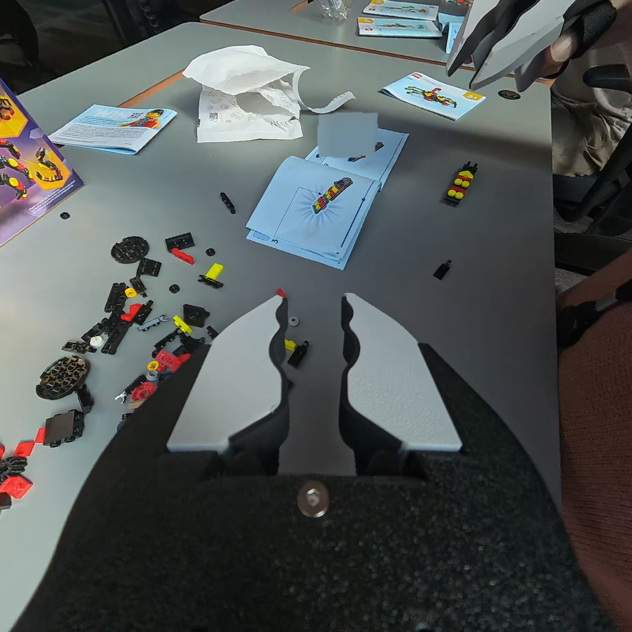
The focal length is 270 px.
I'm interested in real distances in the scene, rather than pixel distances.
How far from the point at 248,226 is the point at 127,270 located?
0.117 metres

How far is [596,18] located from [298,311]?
29.3 centimetres

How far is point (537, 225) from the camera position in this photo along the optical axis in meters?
0.280

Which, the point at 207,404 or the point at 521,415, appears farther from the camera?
the point at 521,415

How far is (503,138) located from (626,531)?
1.434 feet

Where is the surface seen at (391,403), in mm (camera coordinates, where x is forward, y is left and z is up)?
(72, -20, -24)

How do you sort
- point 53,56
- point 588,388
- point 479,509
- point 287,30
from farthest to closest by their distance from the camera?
point 53,56 > point 287,30 > point 588,388 > point 479,509

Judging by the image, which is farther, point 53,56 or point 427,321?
point 53,56

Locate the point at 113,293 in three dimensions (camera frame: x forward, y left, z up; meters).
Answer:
(0.223, 0.170, 0.019)

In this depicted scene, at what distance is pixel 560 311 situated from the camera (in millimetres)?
231

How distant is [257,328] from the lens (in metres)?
0.100

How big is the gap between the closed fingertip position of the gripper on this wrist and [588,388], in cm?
19.4

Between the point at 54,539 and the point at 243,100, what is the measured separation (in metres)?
0.496

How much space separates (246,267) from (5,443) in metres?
0.199

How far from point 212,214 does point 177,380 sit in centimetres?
24.7

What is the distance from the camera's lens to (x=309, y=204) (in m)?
0.264

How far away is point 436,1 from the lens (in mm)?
709

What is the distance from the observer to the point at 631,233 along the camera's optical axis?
1.311 metres

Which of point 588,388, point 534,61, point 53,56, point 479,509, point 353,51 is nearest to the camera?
point 479,509

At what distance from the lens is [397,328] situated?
0.331 ft

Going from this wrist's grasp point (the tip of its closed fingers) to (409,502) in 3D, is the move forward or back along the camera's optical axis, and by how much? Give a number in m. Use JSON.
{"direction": "back", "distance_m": 0.095}

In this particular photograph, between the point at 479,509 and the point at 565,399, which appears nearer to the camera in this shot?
the point at 479,509

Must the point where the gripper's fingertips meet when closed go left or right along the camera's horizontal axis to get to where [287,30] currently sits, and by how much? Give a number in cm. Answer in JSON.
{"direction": "left", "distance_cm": 6.2}

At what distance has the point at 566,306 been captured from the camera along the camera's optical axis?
0.231 meters

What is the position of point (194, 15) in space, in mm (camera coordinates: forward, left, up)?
(2507, 1150, 2843)

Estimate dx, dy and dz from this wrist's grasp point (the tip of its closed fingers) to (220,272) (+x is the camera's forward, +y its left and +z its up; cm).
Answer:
(9.8, 8.7, 3.0)

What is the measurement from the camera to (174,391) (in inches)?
2.96
